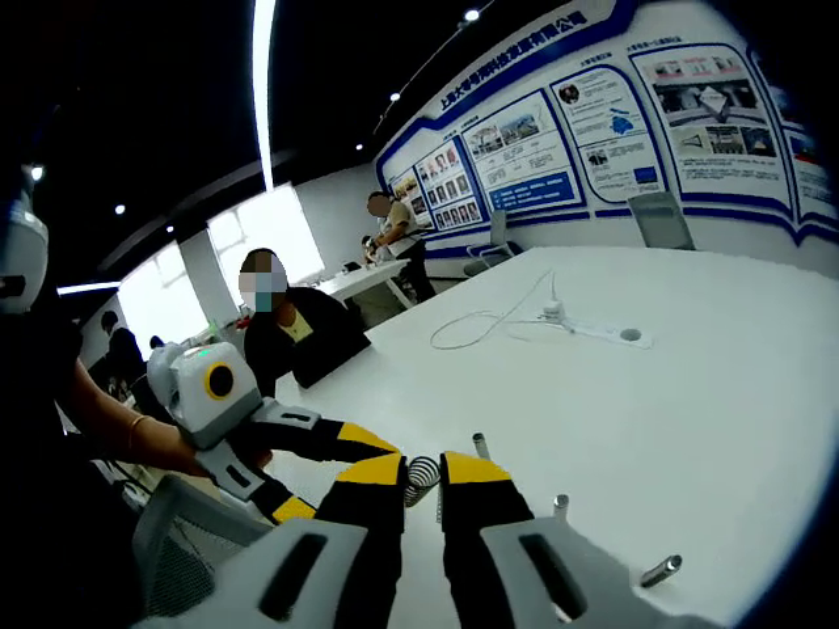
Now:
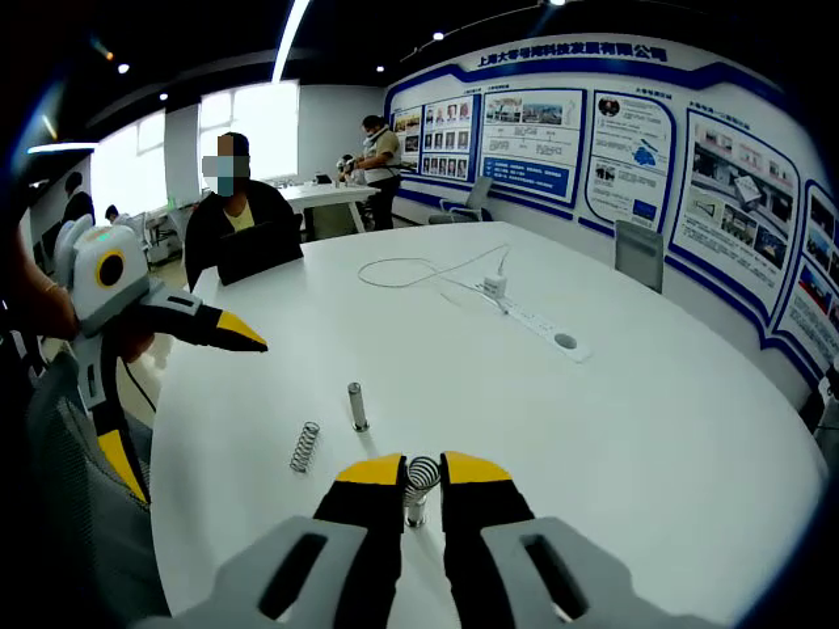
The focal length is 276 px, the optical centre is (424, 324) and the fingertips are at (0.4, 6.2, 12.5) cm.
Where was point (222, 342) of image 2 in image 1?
[345, 455]
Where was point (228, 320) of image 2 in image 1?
[350, 431]
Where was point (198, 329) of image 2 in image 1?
[319, 445]
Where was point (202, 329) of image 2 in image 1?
[323, 444]
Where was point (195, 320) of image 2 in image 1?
[314, 434]
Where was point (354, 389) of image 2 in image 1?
[478, 439]
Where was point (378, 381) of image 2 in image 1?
[495, 430]
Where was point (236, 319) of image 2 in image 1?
[358, 428]
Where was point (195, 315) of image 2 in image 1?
[313, 429]
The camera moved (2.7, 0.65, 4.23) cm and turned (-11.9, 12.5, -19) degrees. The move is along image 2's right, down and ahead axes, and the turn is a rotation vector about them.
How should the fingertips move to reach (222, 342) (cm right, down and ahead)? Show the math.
Same point in image 1: (345, 455)
Lens distortion: too large to triangulate
Depth by eye ≈ 17.6 cm
Right of the camera ≈ -16.0 cm
Down from the camera ≈ 1.4 cm
Offset = (right, down, depth) - fingertips = (-16.0, 1.4, 17.6) - (0.4, 6.2, 12.5) = (-16.4, -4.8, 5.1) cm
If I closed now, would that point be between the fingertips? no
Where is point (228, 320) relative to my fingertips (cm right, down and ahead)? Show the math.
Same point in image 1: (350, 431)
Lens distortion: too large to triangulate
Depth by eye ≈ 18.1 cm
Right of the camera ≈ -15.6 cm
Down from the camera ≈ -0.3 cm
Offset = (right, down, depth) - fingertips = (-15.6, -0.3, 18.1) - (0.4, 6.2, 12.5) = (-16.0, -6.5, 5.6) cm
If I closed now, would that point be between the fingertips? no
